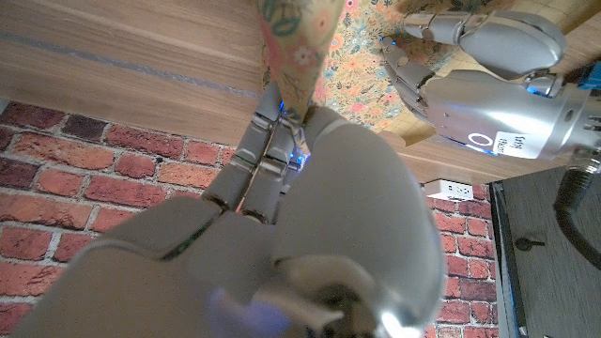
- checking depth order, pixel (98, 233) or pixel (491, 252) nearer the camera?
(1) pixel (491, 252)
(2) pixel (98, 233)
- (2)
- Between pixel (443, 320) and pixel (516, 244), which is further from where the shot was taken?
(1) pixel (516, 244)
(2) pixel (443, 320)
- (1)
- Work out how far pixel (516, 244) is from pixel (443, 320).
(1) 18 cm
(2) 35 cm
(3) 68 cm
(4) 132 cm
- (4)
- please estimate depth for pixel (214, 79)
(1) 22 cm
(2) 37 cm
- (2)
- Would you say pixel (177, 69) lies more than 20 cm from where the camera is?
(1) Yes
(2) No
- (1)
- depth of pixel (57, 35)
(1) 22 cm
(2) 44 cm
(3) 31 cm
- (3)
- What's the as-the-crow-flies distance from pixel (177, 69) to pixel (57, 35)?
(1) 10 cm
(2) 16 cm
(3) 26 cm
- (2)
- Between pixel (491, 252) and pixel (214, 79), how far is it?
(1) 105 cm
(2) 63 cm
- (1)
